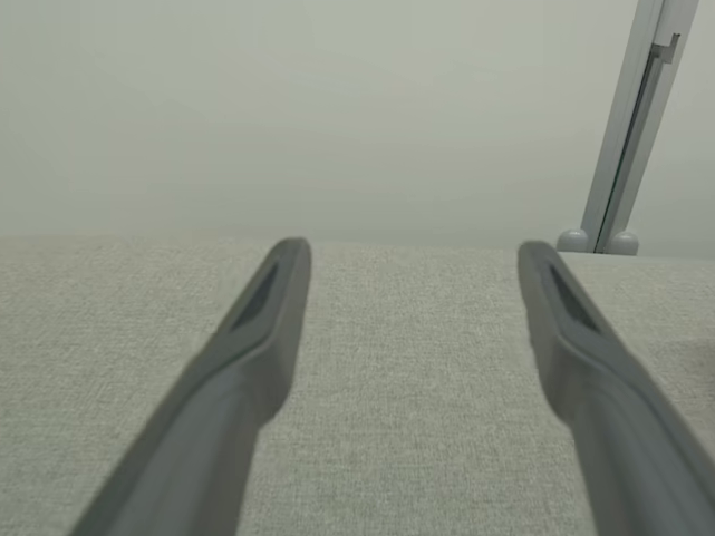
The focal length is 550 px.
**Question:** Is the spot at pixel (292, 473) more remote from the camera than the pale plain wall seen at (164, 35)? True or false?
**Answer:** False

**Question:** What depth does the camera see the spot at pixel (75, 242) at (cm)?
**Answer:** 44.9

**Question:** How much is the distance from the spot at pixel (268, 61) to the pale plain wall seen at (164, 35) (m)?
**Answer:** 0.116

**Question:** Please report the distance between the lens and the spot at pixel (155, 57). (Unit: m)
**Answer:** 0.629

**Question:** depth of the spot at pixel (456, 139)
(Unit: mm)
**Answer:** 648

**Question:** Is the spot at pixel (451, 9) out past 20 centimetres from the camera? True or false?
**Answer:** True

